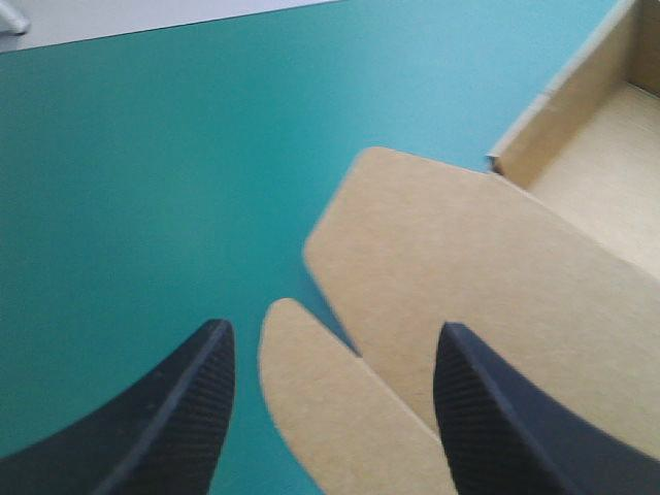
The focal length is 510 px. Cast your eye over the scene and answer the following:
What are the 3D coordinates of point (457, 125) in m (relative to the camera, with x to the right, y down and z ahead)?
(0.120, -0.092, 0.478)

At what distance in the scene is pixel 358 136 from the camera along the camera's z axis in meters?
0.501

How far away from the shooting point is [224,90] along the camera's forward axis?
0.571m

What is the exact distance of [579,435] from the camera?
7.5 cm

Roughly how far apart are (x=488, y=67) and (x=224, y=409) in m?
0.461

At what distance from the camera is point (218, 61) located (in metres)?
0.591

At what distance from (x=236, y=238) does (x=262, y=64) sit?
0.208 metres

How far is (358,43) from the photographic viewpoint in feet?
1.790

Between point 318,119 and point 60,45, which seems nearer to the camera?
point 318,119

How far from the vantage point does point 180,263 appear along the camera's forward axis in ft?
1.634

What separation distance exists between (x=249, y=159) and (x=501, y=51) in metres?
0.270

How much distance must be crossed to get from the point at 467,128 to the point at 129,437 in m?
0.448

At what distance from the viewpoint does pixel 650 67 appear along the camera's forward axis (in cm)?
41.2

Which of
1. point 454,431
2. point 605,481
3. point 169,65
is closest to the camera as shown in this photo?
point 605,481

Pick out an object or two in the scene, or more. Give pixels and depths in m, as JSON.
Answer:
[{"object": "tray", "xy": [599, 164], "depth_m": 0.427}]

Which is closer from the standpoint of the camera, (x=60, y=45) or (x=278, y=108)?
(x=278, y=108)

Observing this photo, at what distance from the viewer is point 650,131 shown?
1.393ft

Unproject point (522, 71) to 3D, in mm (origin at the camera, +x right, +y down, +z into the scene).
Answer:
(182, -143, 482)
